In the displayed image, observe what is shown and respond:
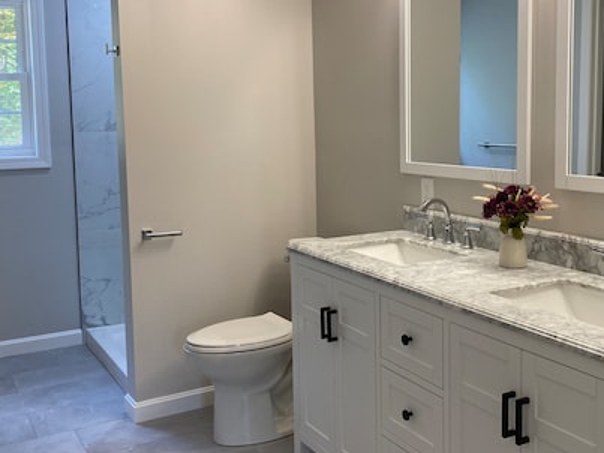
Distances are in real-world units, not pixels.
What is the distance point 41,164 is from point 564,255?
3148 mm

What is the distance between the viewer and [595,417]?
5.08 ft

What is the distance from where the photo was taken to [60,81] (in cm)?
437

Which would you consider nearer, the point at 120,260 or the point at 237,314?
the point at 237,314

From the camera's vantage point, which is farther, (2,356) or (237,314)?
(2,356)

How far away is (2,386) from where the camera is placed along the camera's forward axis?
3.95m

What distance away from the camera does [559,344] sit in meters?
1.60

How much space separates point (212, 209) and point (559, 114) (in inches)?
69.8

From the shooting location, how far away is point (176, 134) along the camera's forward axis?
133 inches

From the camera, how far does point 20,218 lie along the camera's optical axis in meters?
4.37

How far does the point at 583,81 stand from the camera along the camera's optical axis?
87.2 inches

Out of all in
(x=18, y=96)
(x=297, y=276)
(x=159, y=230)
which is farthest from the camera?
(x=18, y=96)

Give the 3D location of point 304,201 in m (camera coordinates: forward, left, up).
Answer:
(3.75, -0.02, 0.13)

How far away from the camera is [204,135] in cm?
345

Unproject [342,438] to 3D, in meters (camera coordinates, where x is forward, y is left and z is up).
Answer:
(2.56, -0.14, -0.72)

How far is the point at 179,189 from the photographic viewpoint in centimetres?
343

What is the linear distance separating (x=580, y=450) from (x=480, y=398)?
1.09 feet

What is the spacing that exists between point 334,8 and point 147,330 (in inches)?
67.9

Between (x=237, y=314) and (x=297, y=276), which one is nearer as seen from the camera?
(x=297, y=276)

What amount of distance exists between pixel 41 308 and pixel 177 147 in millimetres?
1701

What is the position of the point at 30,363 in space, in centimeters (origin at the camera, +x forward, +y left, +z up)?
(429, 153, -77)

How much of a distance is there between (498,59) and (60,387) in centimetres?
274

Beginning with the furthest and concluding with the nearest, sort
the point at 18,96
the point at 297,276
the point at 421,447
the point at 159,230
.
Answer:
the point at 18,96 > the point at 159,230 > the point at 297,276 > the point at 421,447
